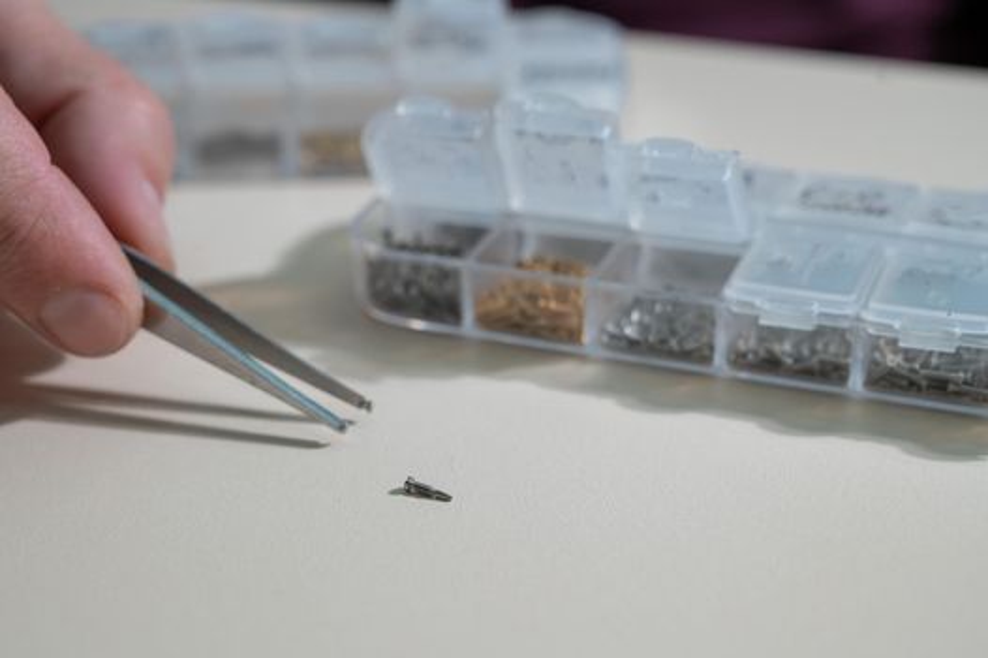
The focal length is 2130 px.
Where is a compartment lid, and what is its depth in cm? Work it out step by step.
Position in the image: (849, 203)
Edge pixels: (769, 209), (917, 203)
Span in the image = √((917 - 769)² + (209 - 203)²) = 148 px
Actual span ≈ 2.4 cm
Distance = focal length · actual span / span in the image = 2130 · 2.4 / 148 = 34.5 cm
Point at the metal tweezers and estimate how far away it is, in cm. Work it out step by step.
Position in the image: (231, 343)
Edge pixels: (121, 245), (352, 422)
Span in the image = √((352 - 121)² + (422 - 245)²) = 291 px
Actual span ≈ 4.4 cm
Distance = focal length · actual span / span in the image = 2130 · 4.4 / 291 = 32.2 cm
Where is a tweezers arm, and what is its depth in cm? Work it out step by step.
Position in the image: (241, 331)
Edge pixels: (123, 247), (369, 410)
Span in the image = √((369 - 123)² + (410 - 247)²) = 295 px
Actual span ≈ 4.6 cm
Distance = focal length · actual span / span in the image = 2130 · 4.6 / 295 = 33.2 cm
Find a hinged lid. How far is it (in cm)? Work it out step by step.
Position in the image: (804, 275)
Edge pixels: (725, 288), (879, 264)
Span in the image = √((879 - 725)² + (288 - 264)²) = 156 px
Actual span ≈ 2.4 cm
Distance = focal length · actual span / span in the image = 2130 · 2.4 / 156 = 32.8 cm
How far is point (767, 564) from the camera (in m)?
0.293
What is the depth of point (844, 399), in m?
0.330
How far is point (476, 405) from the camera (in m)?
0.331
